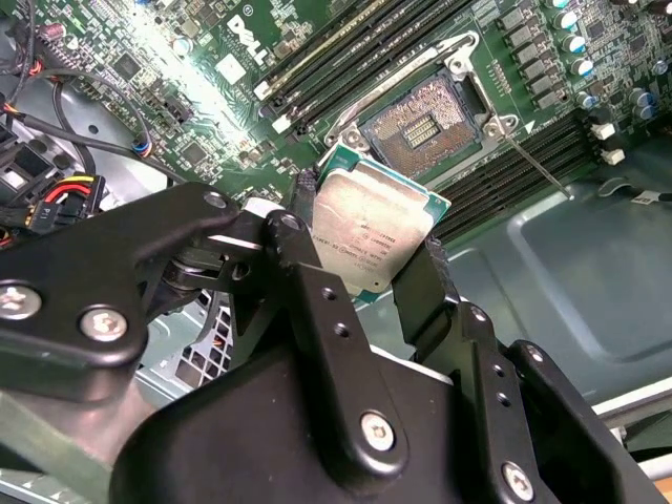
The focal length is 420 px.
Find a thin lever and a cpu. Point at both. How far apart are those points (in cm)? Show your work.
Thin lever: at (540, 167), depth ~ 26.2 cm
Cpu: at (370, 235), depth ~ 15.1 cm
Difference across the image ~ 12.6 cm
Depth difference = 26.2 - 15.1 = 11.1 cm
Distance = sqrt(difference across the image**2 + depth difference**2) = sqrt(12.6**2 + 11.1**2) = 16.8 cm
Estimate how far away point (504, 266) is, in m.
0.27
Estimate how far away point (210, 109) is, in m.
0.24
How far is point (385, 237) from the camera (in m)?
0.15
